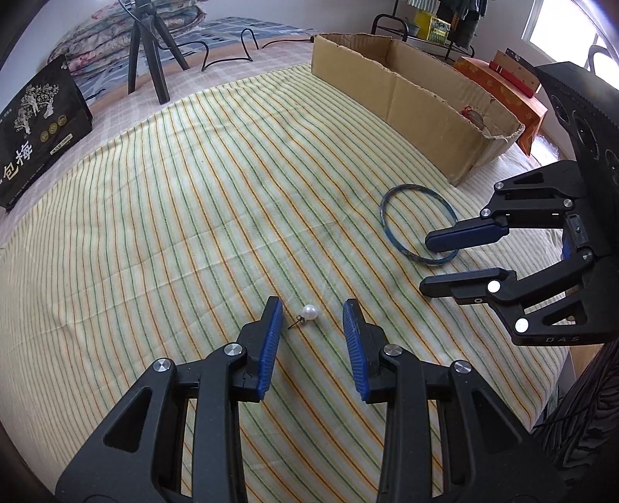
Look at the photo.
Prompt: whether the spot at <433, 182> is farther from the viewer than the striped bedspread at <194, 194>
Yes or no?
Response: yes

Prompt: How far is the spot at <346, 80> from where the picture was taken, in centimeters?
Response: 22.4 cm

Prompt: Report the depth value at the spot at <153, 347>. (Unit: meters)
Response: 0.102 m

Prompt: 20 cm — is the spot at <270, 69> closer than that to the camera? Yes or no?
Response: no

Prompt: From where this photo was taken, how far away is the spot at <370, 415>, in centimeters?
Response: 9.8 cm

